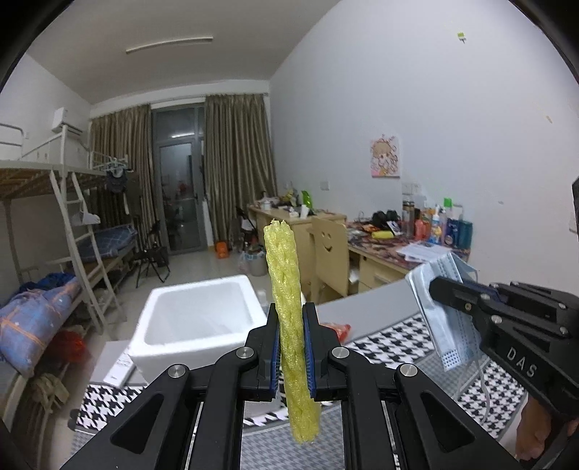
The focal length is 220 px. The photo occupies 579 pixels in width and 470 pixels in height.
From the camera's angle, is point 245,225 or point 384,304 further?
point 245,225

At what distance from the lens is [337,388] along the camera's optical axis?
0.218 feet

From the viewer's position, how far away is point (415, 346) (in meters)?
0.385

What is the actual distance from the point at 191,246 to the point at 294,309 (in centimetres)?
405.4

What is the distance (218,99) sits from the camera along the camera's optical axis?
10.027 ft

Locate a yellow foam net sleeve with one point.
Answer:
(286, 289)

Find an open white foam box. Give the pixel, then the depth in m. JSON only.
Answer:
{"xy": [195, 322], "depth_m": 0.359}

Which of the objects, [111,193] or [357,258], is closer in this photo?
[357,258]

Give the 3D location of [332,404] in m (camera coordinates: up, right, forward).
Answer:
(-0.241, 0.065, 0.286)

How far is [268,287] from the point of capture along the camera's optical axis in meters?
2.369

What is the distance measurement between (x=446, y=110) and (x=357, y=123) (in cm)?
88.3

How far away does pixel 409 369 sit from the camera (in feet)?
0.214

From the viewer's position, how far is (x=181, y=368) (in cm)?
6.7

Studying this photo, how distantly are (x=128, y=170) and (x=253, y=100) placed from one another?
2458 millimetres

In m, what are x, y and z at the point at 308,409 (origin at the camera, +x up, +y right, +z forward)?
(-0.079, 0.009, 0.090)

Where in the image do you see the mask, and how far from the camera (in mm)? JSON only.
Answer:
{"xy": [445, 318], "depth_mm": 130}

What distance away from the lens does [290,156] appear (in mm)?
3055

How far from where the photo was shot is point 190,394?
0.062 metres

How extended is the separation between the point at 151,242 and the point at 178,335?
3097 mm

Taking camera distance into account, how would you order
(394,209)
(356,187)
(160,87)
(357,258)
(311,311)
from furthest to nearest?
(160,87) → (356,187) → (394,209) → (357,258) → (311,311)
